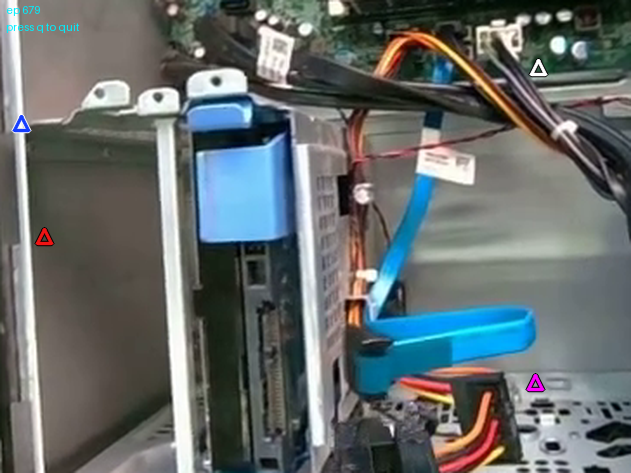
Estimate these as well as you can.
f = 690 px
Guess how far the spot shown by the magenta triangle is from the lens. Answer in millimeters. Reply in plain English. The distance from the camera to the spot shown by the magenta triangle comes out to 333 millimeters.
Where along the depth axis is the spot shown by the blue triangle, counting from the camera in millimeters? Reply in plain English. The z-distance from the camera to the spot shown by the blue triangle is 195 millimeters.
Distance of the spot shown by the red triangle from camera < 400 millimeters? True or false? true
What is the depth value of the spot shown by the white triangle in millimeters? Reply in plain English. The distance from the camera to the spot shown by the white triangle is 302 millimeters.
